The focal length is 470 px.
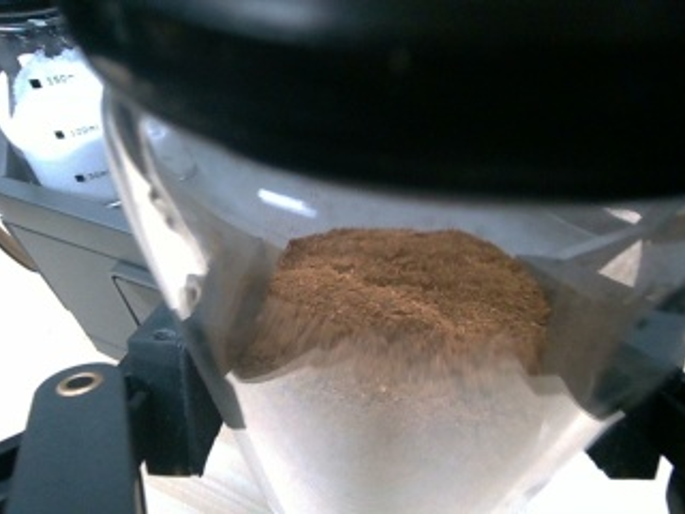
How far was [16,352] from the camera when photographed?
282 millimetres

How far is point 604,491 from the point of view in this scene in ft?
0.771

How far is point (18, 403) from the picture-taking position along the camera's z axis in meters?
0.258

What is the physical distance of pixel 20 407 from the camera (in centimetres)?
25.7

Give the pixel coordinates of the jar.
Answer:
[403, 311]

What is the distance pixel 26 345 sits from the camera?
11.22 inches
